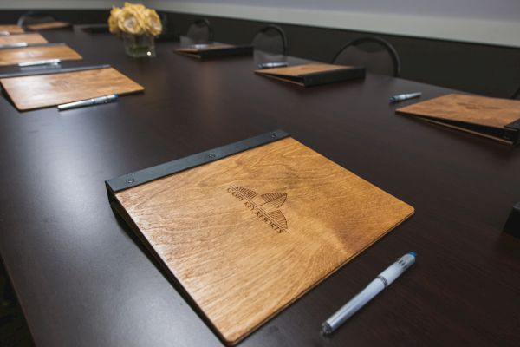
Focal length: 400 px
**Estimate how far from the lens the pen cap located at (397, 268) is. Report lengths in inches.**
That's 17.0 in.

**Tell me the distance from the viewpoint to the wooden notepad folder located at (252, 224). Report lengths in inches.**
It's roughly 18.4 in from the lens.

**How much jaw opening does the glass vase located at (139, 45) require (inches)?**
Just about 4.3 in.

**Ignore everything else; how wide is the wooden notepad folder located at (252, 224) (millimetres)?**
223 mm wide.

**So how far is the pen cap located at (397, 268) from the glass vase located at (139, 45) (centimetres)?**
They're about 122.3 cm apart.

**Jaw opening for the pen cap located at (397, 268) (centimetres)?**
Maybe 1.4 cm.

